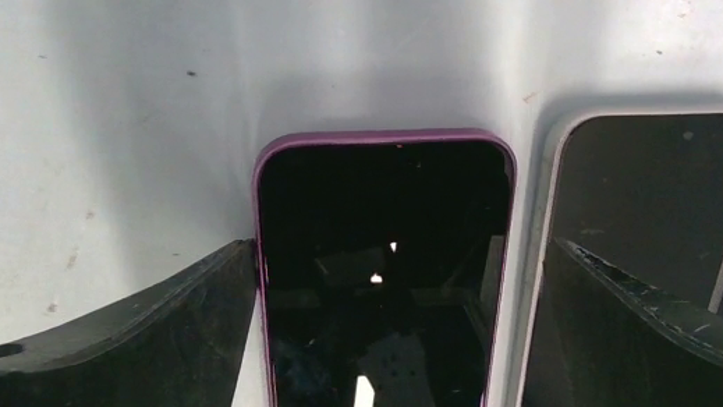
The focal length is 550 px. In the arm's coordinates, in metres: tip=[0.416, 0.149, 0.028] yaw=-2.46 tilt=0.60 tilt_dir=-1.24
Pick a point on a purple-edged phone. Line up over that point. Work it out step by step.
Purple-edged phone: pixel (378, 326)
Going straight down, the gripper lands at: (395, 242)
Error right in the picture ≈ -0.006 m
Error up in the picture ≈ -0.028 m
Picture right, in the arm's axes = (cos(yaw), sin(yaw)) = (cos(-2.46), sin(-2.46)) = (-0.777, -0.630)
Picture up, in the arm's axes = (-sin(yaw), cos(yaw)) = (0.630, -0.777)
Move = error right × picture right + error up × picture up = -0.006 × (-0.777, -0.630) + (-0.028) × (0.630, -0.777) = (-0.013, 0.026) m
Target = tip + move = (0.416, 0.149) + (-0.013, 0.026) = (0.403, 0.175) m
Length of the move = √((-0.013)² + 0.026²) = 0.029 m
Lined up before the move (within 0.02 m)? 0.029 ≥ 0.02, so no
